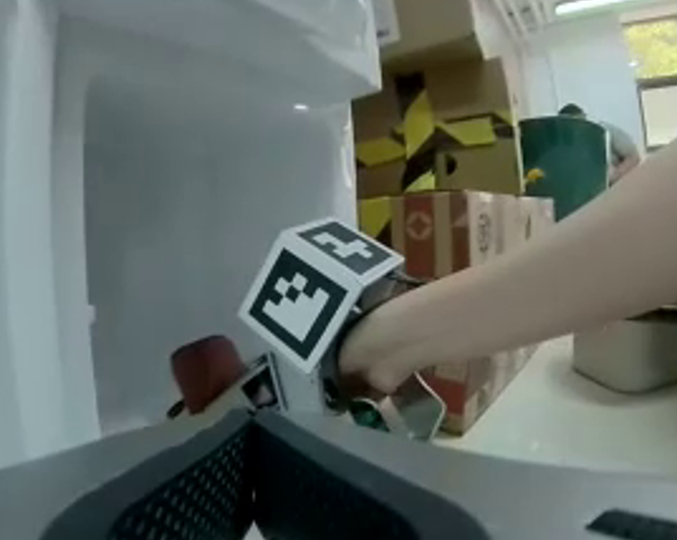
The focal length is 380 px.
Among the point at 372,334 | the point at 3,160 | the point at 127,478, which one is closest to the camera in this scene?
the point at 127,478

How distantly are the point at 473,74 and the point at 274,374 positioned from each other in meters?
0.562

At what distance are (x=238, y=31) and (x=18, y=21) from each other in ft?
0.474

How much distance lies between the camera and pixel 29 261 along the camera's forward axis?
0.138 m

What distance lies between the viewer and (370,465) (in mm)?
82

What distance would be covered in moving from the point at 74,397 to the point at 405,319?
19.8 cm

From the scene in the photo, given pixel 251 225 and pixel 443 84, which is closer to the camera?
pixel 251 225

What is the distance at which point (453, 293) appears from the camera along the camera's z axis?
232 mm

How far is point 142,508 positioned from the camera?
0.061 m

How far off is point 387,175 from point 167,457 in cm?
60.5

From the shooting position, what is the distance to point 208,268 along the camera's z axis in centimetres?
43.1

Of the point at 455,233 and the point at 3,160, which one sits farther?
the point at 455,233

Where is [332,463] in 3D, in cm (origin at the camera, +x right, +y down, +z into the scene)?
(0.0, 4.3, 8.2)

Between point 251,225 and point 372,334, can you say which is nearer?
point 372,334

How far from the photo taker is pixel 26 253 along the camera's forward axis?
136 mm

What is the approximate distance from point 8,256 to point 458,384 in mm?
462

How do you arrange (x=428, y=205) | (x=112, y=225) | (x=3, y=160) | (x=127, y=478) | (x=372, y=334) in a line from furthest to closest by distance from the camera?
(x=428, y=205) > (x=112, y=225) > (x=372, y=334) > (x=3, y=160) > (x=127, y=478)

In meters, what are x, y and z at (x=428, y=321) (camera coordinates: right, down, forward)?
(0.054, 0.032, 0.235)

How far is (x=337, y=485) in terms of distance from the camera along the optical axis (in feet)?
0.252

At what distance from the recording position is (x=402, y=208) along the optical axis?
0.484 m

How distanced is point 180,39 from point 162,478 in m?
0.249

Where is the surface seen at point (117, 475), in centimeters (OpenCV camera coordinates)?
(-4.4, 4.5, 6.7)

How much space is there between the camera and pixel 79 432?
0.571 feet
